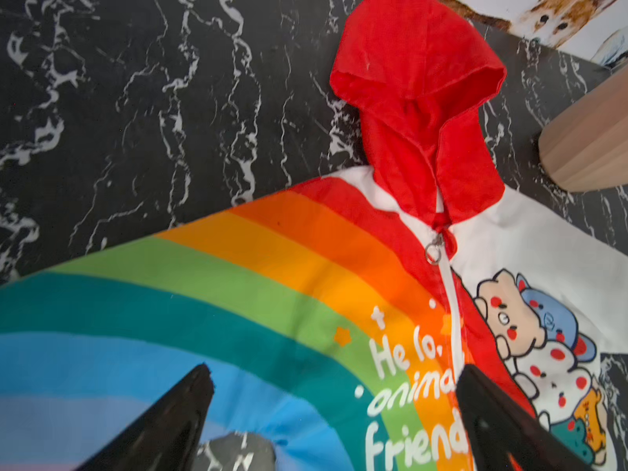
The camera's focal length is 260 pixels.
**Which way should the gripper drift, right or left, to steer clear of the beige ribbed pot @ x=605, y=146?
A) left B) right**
A

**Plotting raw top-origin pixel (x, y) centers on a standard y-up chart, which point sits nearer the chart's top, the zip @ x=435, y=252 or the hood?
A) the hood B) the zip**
B

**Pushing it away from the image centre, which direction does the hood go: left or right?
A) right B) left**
A

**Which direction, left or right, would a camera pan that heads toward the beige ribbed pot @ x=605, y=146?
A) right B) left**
A

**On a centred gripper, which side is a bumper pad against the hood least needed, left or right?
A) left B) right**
A

